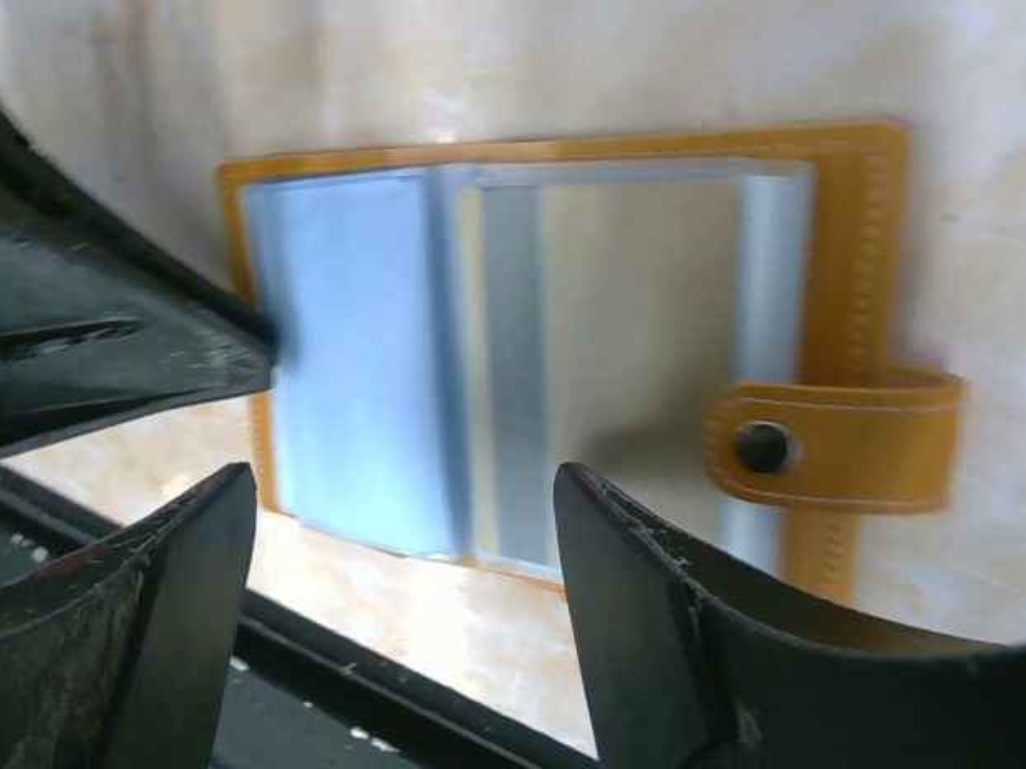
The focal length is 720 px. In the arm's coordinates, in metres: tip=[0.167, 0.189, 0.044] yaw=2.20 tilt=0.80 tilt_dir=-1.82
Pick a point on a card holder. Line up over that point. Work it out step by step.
Card holder: at (473, 358)
Spot straight below the gripper: (477, 431)
Offset right in the image ≈ -0.002 m
Offset up in the image ≈ 0.018 m
Image right, in the arm's axes = (cos(yaw), sin(yaw)) = (cos(2.20), sin(2.20)) = (-0.589, 0.808)
Image up, in the arm's axes = (-sin(yaw), cos(yaw)) = (-0.808, -0.589)
Move = offset right * image right + offset up * image up = -0.002 * (-0.589, 0.808) + 0.018 * (-0.808, -0.589) = (-0.013, -0.012) m
New position = tip + move = (0.167, 0.189) + (-0.013, -0.012) = (0.154, 0.177) m
Distance to move = sqrt((-0.013)^2 + (-0.012)^2) = 0.018 m
Lined up already (within 0.02 m)? 0.018 < 0.02, so yes
